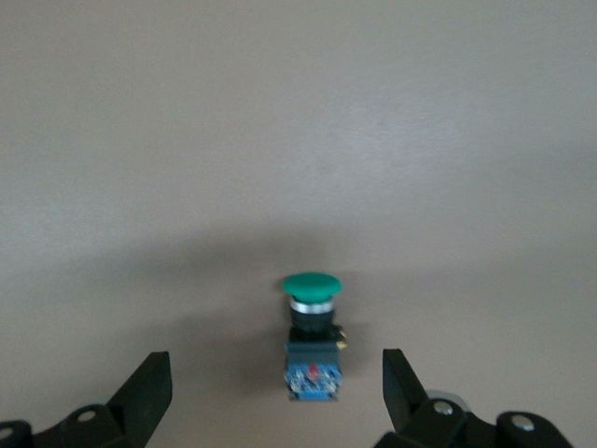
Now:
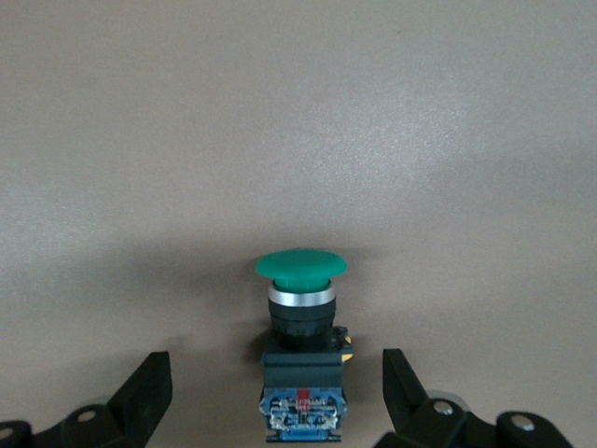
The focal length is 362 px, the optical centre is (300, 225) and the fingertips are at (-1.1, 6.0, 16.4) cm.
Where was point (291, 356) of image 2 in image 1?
[305, 345]
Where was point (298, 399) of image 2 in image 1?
[310, 372]
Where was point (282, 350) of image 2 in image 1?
[299, 341]
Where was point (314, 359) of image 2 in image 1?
[320, 347]
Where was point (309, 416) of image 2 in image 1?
[317, 384]
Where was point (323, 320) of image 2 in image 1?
[326, 322]
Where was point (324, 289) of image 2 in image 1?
[326, 301]
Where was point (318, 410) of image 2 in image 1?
[323, 380]
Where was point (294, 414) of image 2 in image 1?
[307, 383]
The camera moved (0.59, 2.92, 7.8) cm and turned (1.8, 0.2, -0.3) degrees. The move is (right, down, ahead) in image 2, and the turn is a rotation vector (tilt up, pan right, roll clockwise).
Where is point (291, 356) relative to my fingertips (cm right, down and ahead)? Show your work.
Match in image 1: (305, 345)
Lens distortion: small
Corrected for the turn = (305, 345) rotated by (-1.8, -0.2, 0.3) degrees = (303, 358)
Parallax in x = 303 - 291 = 12 px
Pixels from centre = 303 - 300 = 3 px
Depth = (focal length * move right - pixels from centre * move ahead) / parallax = (362 * 0.59 - 3 * 7.8) / 12 = (213.58 - 23.4) / 12 = 190.18 / 12 = 15.8 cm
Right of the camera = (x - centre x) * depth / focal length = (291 - 300) * 15.8 / 362 = -0.4 cm
Down from the camera = (y - centre y) * depth / focal length = (356 - 225) * 15.8 / 362 = 5.7 cm
Offset = (right, down, depth) - fingertips = (-0.4, 5.7, 15.8) - (-1.1, 6.0, 16.4) = (0.7, -0.3, -0.6) cm
Between the fingers? yes
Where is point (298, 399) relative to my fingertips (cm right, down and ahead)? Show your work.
Match in image 1: (310, 372)
Lens distortion: small, but the point shifts too little to triangulate reliably
Depth ≈ 15.1 cm
Right of the camera = (x - centre x) * depth / focal length = (298 - 300) * 15.1 / 362 = -0.1 cm
Down from the camera = (y - centre y) * depth / focal length = (399 - 225) * 15.1 / 362 = 7.3 cm
Offset = (right, down, depth) - fingertips = (-0.1, 7.3, 15.1) - (-1.1, 6.0, 16.4) = (1.0, 1.3, -1.3) cm
Between the fingers? maybe
